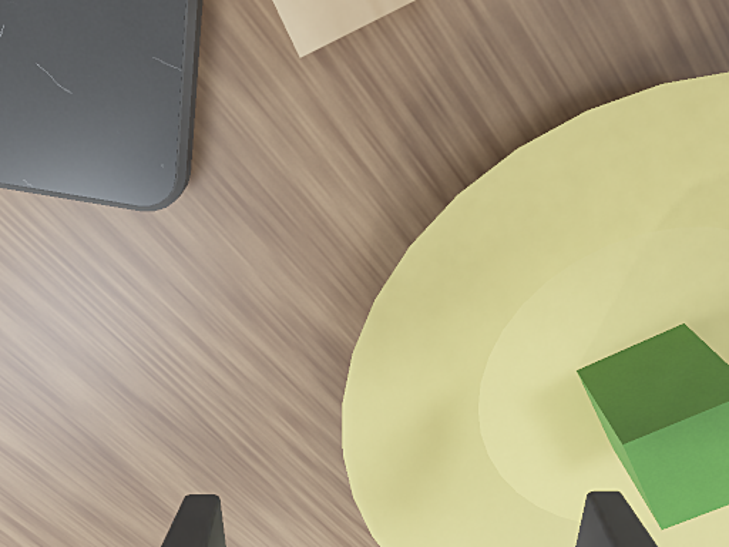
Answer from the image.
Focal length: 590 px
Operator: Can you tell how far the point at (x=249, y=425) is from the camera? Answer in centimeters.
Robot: Approx. 17.8 cm
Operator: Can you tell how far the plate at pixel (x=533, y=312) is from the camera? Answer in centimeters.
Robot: Approx. 15.9 cm
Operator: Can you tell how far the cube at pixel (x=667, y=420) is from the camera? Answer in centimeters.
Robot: Approx. 13.8 cm
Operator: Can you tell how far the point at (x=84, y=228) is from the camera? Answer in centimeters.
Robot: Approx. 15.1 cm
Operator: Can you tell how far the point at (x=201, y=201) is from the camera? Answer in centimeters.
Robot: Approx. 14.9 cm
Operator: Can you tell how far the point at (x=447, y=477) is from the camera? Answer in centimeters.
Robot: Approx. 17.5 cm
